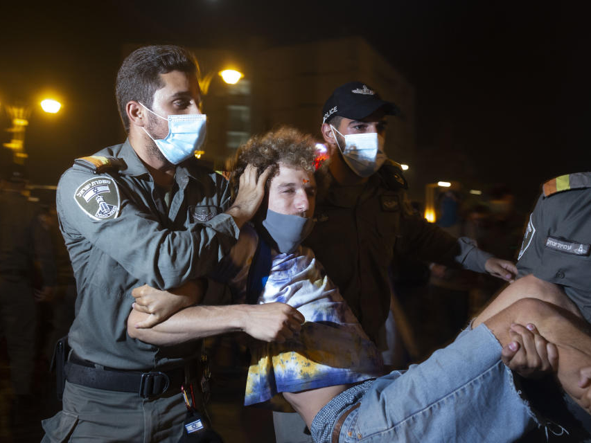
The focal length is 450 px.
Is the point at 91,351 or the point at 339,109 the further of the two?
the point at 339,109

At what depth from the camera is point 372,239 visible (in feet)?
7.67

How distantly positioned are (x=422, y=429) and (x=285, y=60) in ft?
46.9

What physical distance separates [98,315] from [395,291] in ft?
9.44

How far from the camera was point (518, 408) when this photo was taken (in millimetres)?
1404

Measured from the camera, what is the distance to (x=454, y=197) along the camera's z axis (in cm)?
543

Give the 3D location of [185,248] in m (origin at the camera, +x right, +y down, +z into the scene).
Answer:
(-0.34, 0.08, 1.39)

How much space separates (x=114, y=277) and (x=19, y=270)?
3316 millimetres

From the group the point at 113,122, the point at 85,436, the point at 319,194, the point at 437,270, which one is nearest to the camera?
the point at 85,436

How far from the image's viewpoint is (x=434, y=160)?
33.4 ft

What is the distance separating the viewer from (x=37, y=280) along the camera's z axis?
4648 mm

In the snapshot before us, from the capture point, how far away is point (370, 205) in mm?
2380

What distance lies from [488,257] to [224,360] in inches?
135

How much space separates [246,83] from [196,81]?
1148 cm

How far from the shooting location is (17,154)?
24.6 ft

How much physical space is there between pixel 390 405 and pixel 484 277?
10.5 feet

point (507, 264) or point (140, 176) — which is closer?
point (140, 176)

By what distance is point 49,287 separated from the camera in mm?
4293

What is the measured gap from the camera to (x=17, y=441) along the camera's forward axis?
3.42m

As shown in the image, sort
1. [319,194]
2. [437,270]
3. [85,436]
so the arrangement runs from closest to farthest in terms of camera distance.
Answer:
[85,436] < [319,194] < [437,270]

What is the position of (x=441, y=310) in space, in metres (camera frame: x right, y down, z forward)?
(1.55, 0.95, 4.86)

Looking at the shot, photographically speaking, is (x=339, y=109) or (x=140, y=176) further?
(x=339, y=109)

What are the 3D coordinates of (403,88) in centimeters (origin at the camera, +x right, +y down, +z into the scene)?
(446, -548, 1882)
